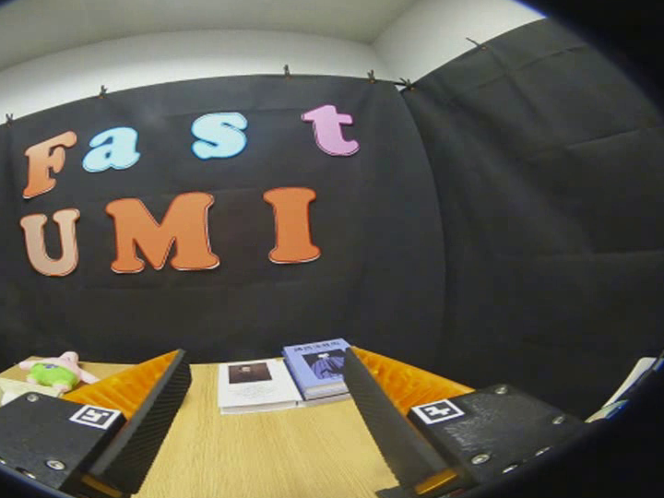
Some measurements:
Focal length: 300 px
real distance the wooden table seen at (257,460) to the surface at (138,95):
49.2 inches.
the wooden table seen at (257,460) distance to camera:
15.2 inches.
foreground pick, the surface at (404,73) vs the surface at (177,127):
The surface at (177,127).
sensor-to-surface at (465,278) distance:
40.3 inches.
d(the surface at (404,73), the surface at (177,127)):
64.5 inches.
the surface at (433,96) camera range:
41.4 inches.
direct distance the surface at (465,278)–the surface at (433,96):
32.5 inches.
